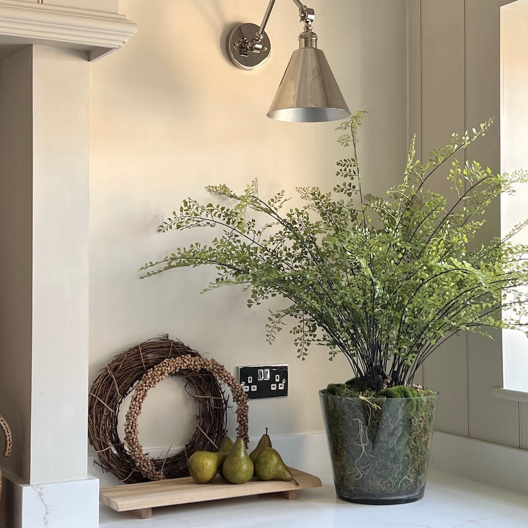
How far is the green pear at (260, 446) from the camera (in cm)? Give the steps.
Edge pixels: (267, 427), (252, 462)
True size ≈ 8.3 cm
Apparent size = √((267 − 252)² + (462 − 427)²) = 38 px
Focal length ≈ 710 px
Depth = focal length × true size / apparent size = 710 × 8.3 / 38 = 155.1 cm
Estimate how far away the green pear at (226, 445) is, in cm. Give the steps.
Edge pixels: (230, 437), (222, 452)
True size ≈ 3.8 cm
Apparent size = √((230 − 222)² + (452 − 437)²) = 17 px
Depth = focal length × true size / apparent size = 710 × 3.8 / 17 = 158.7 cm
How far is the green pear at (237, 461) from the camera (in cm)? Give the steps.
Edge pixels: (238, 439), (238, 484)
True size ≈ 9.4 cm
Apparent size = 484 − 439 = 45 px
Depth = focal length × true size / apparent size = 710 × 9.4 / 45 = 148.3 cm
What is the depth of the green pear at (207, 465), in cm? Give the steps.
Edge pixels: (188, 460), (223, 460)
True size ≈ 7.4 cm
Apparent size = 223 − 188 = 35 px
Depth = focal length × true size / apparent size = 710 × 7.4 / 35 = 150.1 cm
